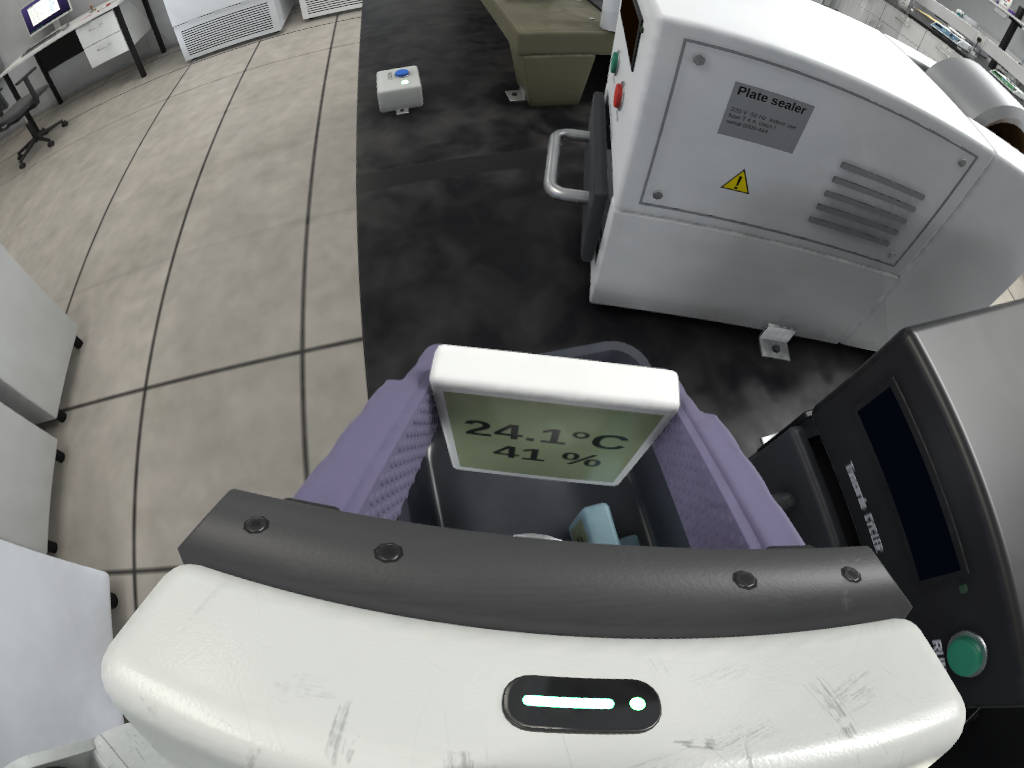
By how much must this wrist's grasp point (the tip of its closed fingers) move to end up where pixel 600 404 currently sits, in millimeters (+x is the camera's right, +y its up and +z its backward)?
(13, -8, 52)

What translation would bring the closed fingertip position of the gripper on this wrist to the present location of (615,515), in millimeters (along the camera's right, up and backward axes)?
(53, -89, -100)

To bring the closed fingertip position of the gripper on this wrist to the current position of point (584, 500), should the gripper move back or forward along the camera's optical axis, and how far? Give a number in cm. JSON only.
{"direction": "forward", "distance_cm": 10.4}

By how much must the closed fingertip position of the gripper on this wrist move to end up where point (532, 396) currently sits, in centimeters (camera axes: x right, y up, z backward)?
(-1.0, -0.5, 5.2)

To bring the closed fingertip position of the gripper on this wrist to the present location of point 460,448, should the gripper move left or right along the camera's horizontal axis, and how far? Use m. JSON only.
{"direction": "left", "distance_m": 0.039}

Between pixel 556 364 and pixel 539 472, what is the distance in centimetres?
8.2

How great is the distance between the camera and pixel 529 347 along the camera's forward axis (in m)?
0.37

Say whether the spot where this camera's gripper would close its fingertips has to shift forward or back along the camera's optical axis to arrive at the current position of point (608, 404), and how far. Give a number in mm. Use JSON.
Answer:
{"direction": "back", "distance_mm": 53}

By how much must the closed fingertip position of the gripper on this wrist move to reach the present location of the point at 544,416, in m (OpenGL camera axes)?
(-0.005, -0.012, 0.040)

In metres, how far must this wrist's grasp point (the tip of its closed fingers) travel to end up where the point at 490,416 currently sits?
0.04

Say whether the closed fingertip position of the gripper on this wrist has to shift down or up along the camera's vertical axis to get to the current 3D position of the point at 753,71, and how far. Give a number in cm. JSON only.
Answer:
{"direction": "up", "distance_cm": 15.8}

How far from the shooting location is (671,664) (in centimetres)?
5.3

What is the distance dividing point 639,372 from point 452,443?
3.43 inches

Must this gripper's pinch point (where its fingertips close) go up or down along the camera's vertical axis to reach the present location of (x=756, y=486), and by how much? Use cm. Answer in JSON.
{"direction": "down", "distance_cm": 2.9}

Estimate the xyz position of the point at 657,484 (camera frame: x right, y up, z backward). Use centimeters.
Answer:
(9.2, -6.4, -29.1)

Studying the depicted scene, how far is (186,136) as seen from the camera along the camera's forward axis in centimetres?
197.8

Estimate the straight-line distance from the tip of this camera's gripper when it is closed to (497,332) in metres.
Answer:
0.17

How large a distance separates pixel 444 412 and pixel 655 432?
0.256 ft

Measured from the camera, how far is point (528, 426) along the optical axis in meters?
0.18

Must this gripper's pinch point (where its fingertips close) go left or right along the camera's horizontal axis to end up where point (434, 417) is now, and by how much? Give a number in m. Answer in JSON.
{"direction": "left", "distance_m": 0.045}
